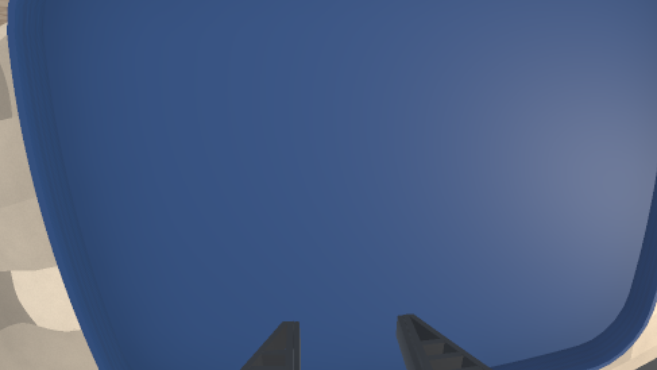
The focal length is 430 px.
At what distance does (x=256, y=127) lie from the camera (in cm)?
14.3

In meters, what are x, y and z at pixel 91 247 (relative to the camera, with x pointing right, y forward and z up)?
(-0.096, 0.153, -0.025)

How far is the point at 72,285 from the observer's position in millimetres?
138

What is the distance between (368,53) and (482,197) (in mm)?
70

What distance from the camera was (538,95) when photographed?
0.145 meters

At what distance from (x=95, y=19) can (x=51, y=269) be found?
0.356ft

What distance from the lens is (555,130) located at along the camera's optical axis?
150 mm

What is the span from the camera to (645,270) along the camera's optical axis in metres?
0.170

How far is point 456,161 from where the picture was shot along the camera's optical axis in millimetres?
152

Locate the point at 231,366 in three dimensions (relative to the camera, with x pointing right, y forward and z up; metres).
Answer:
(-0.043, 0.176, -0.081)

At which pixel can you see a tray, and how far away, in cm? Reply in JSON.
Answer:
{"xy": [355, 154], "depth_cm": 14.8}

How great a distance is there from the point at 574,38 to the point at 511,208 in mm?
72

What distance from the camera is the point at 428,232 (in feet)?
0.526

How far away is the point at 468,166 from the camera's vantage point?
0.153m
